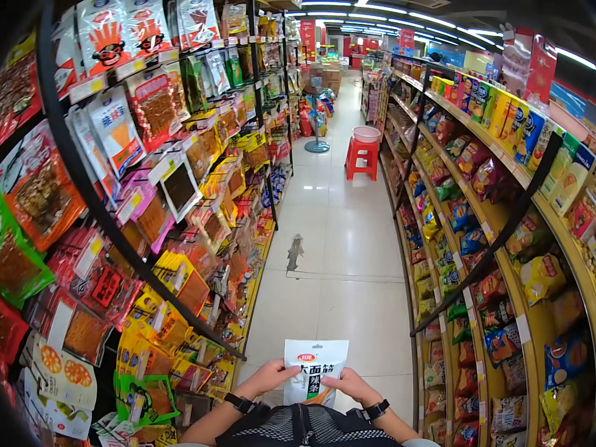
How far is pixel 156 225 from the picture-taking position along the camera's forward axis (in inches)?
26.77

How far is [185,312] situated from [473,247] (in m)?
1.281

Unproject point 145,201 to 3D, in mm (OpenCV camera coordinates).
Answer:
(-491, -69, 615)

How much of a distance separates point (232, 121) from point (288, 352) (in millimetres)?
1238

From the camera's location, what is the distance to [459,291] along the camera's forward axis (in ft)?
2.966

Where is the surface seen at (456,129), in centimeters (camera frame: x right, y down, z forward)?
(91.9, -55.6, 102.5)

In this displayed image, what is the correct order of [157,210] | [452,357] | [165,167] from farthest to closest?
[452,357] → [157,210] → [165,167]

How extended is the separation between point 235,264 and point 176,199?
0.604 meters

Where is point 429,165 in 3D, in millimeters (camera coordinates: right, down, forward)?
(909, -408, 1367)

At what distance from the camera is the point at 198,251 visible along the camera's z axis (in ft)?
2.853

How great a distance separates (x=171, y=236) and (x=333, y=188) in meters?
2.078

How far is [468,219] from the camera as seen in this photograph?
97.5 cm

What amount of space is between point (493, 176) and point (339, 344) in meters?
0.919

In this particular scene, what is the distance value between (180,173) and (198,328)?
641 millimetres

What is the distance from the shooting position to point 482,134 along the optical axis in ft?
2.296

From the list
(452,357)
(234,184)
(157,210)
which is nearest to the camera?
(157,210)

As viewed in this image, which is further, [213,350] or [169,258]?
[213,350]

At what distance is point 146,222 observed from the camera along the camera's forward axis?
628 mm

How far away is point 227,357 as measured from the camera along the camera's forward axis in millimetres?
1163

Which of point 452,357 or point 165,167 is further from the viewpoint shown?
point 452,357

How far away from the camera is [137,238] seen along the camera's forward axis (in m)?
0.607

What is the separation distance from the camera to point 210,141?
1.003 meters

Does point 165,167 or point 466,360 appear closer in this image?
point 165,167
